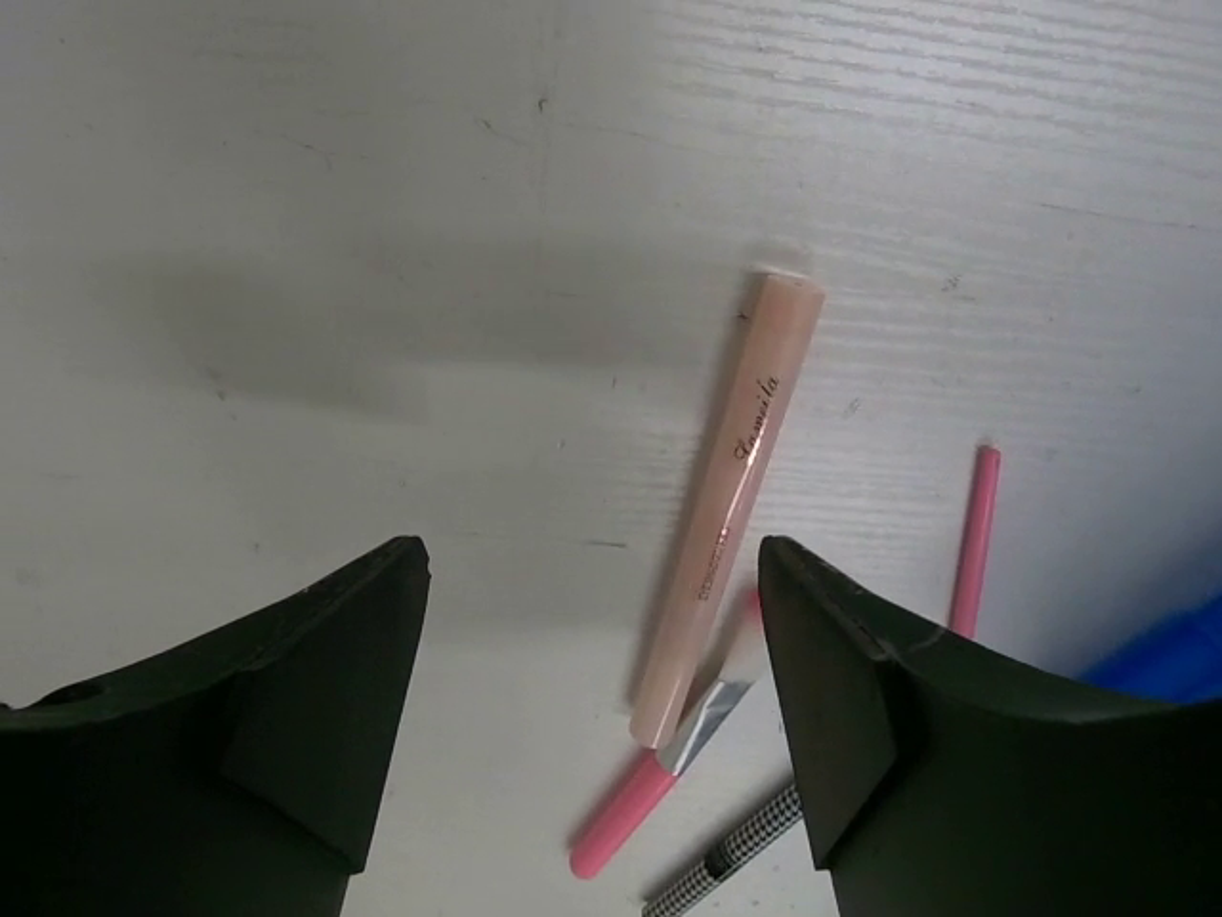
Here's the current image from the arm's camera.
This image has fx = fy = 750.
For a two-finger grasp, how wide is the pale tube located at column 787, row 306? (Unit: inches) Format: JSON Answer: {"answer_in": 0.5}
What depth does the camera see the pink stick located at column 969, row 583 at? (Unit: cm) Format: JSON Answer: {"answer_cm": 19.2}
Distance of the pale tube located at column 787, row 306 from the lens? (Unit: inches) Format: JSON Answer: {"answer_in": 6.2}
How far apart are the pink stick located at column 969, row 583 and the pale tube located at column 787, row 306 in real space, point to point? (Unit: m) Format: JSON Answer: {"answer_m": 0.092}
